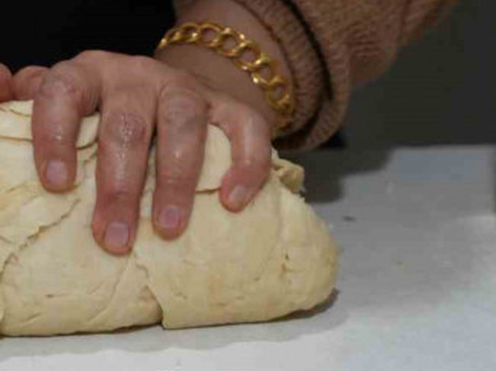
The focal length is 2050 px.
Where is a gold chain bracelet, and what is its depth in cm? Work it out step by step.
Position in the image: (240, 60)
Edge pixels: (183, 23), (293, 101)
Apparent size = √((293 − 183)² + (101 − 23)²) = 135 px
True size ≈ 6.1 cm
Depth = focal length × true size ÷ apparent size = 2050 × 6.1 ÷ 135 = 92.6 cm
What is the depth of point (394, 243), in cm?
92.3
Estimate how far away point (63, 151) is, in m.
0.821
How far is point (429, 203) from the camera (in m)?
0.968
